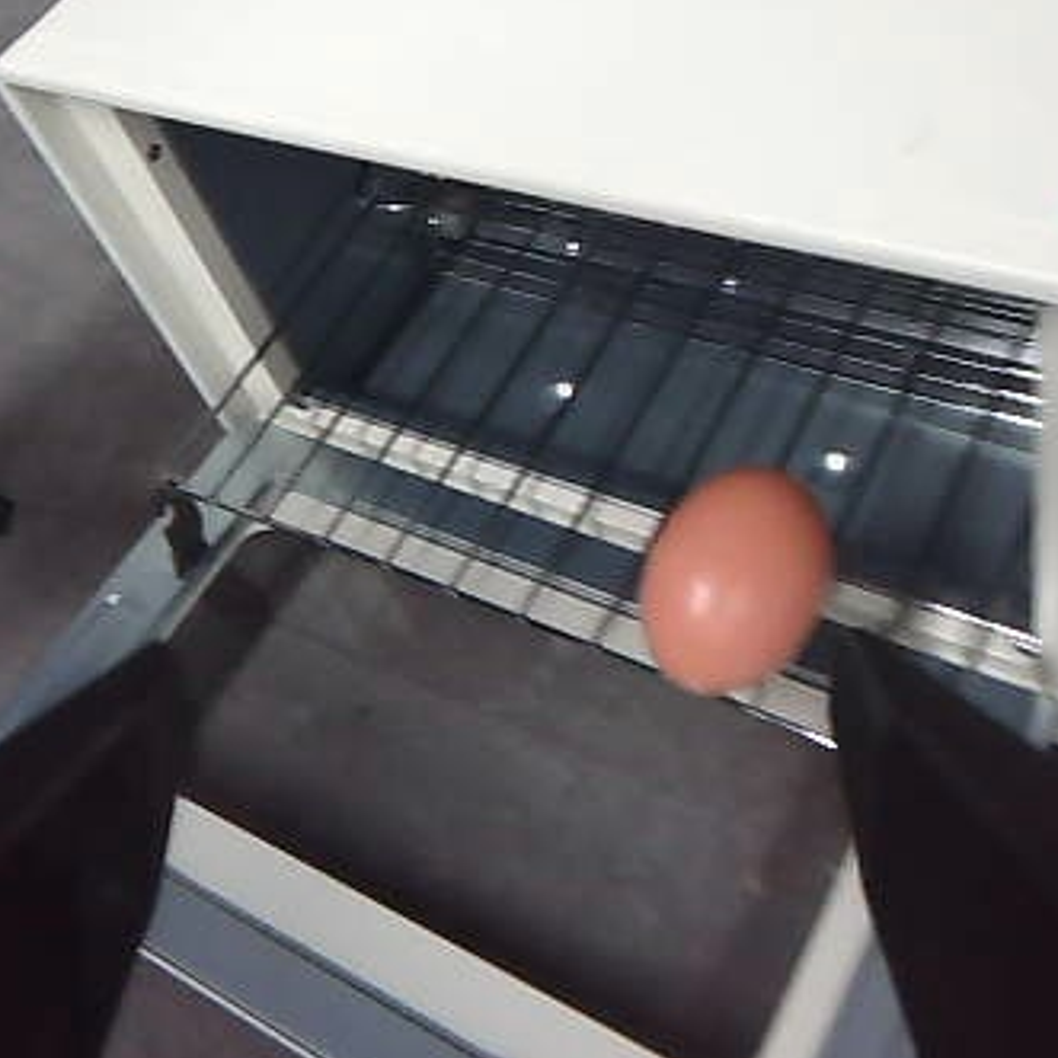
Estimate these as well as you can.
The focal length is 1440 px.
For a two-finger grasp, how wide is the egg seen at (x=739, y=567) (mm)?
It measures about 49 mm.

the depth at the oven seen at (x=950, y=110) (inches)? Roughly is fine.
Close to 11 in.

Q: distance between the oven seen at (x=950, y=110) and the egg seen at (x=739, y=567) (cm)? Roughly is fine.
roughly 13 cm

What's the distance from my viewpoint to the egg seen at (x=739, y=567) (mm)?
365 mm.

